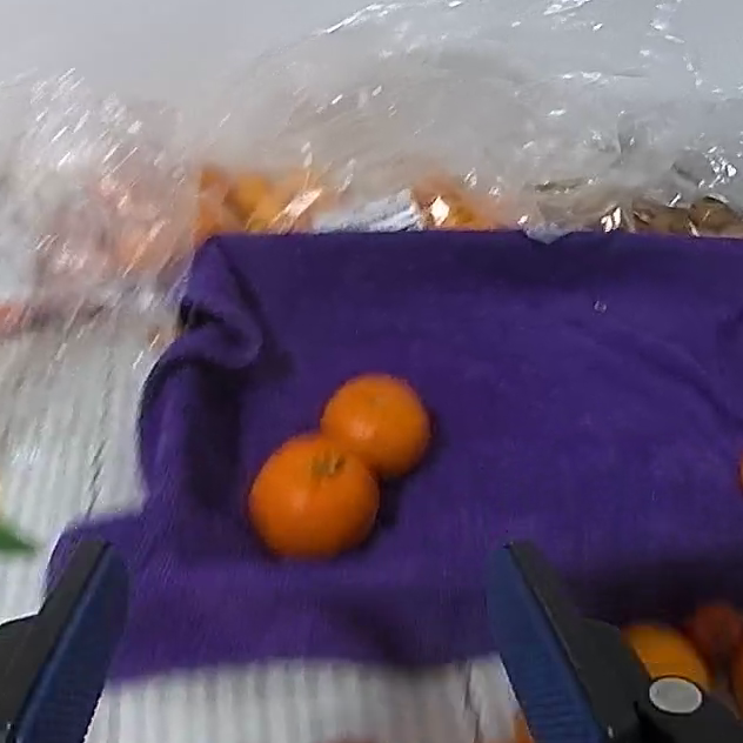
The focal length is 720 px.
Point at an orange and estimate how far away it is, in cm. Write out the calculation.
Location: (316, 495)
Opposite edges: (260, 471), (366, 535)
Span in pixels = sqrt((366 - 260)^2 + (535 - 471)^2) = 124 px
Real span ≈ 4.1 cm
Distance from the camera = focal length * real span / span in pixels = 720 * 4.1 / 124 = 23.8 cm
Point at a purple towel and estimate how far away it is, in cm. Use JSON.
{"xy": [597, 383], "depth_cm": 31.8}
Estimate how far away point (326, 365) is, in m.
0.329
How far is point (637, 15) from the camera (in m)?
0.354
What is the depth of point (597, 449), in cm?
28.4
